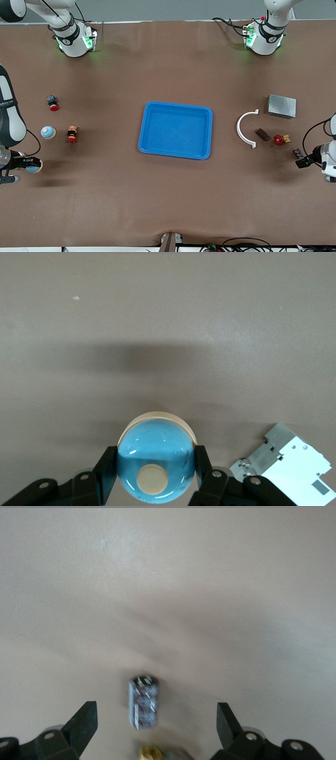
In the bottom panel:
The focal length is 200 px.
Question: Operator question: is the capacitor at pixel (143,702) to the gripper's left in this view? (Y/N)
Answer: Y

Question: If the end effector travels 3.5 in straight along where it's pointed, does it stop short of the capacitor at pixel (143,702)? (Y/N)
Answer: N

